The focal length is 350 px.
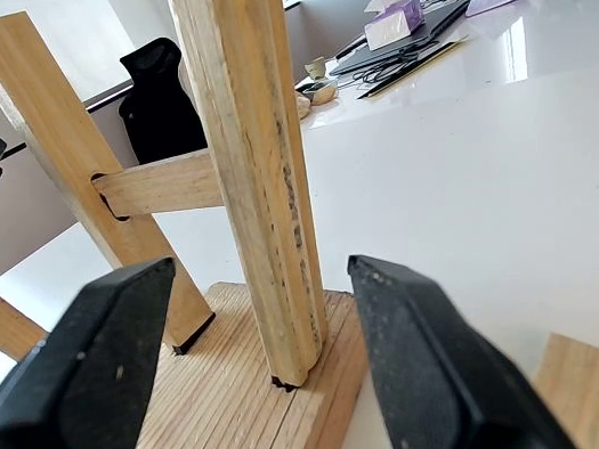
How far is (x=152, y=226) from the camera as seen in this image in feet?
0.691

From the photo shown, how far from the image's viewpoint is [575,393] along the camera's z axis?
0.126m

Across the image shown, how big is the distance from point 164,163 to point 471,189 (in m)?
0.232

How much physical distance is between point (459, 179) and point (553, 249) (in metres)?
0.108

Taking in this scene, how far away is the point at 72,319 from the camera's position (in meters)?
0.064

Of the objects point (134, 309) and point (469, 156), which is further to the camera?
point (469, 156)

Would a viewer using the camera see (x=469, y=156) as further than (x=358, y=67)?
No

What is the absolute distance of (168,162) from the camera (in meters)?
0.151

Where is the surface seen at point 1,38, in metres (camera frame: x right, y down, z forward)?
(-0.149, -0.094, 0.167)

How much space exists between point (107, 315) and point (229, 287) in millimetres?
193

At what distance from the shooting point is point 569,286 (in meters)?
0.181

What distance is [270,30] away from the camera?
0.360 ft

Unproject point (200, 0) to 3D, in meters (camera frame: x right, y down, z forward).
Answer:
(-0.027, -0.060, 0.096)

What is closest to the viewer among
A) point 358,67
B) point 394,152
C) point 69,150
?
point 69,150

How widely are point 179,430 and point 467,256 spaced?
19.4 centimetres

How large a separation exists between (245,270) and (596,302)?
0.163 meters

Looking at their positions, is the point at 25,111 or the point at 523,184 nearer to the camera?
the point at 25,111

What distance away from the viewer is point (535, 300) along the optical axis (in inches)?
7.18

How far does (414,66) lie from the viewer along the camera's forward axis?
2.147ft

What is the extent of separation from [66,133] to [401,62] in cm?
66.2

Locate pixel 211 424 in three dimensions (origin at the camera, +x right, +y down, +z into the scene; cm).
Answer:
(-4.3, 9.9, 16.3)

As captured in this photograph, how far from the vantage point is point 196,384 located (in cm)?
18.9

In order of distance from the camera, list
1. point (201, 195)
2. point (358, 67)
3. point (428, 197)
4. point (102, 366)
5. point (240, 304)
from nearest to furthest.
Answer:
point (102, 366) < point (201, 195) < point (240, 304) < point (428, 197) < point (358, 67)
